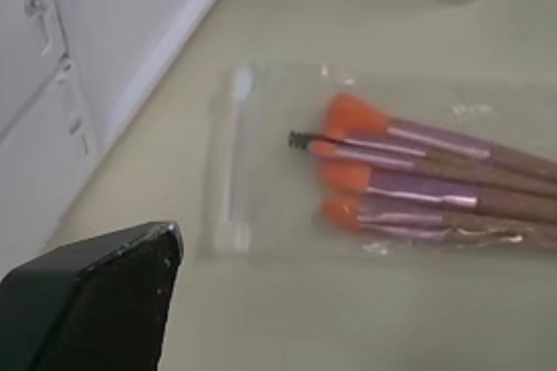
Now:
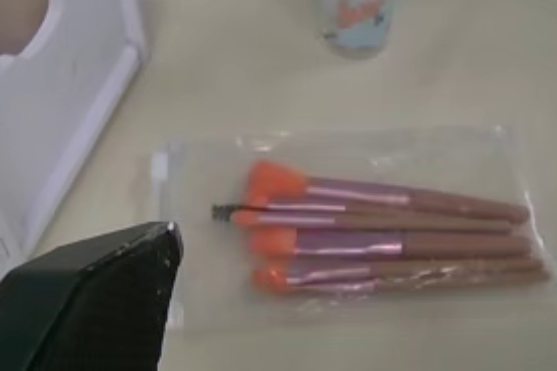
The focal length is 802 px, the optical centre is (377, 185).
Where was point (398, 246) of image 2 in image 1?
[473, 200]
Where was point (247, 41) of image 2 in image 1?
out of view
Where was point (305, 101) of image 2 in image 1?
[393, 40]
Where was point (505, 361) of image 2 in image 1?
out of view
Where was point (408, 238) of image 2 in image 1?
[483, 194]
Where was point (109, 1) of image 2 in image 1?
out of view
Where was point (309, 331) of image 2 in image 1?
[374, 272]
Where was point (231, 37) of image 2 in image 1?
out of view
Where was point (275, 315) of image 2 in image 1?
[341, 251]
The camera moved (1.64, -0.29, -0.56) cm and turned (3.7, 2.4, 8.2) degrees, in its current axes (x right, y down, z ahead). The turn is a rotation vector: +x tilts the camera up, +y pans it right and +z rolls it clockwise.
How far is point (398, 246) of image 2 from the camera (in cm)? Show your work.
Same point in image 1: (473, 200)
Lens distortion: small
Without the rotation = (473, 200) rotated by (-3.7, -2.4, -8.2) degrees = (444, 240)
Disparity in x = 444 - 398 = 46 px
Pixels from centre = 444 - 377 = 67 px
Depth = (focal length × move right - pixels from centre × move ahead) / disparity = (802 × 1.64 - 67 × (-0.56)) / 46 = (1315.28 - (-37.52)) / 46 = 1352.8 / 46 = 29.4 cm
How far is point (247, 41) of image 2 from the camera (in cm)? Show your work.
Same point in image 1: out of view, so can't triangulate
Depth ≈ 37.8 cm
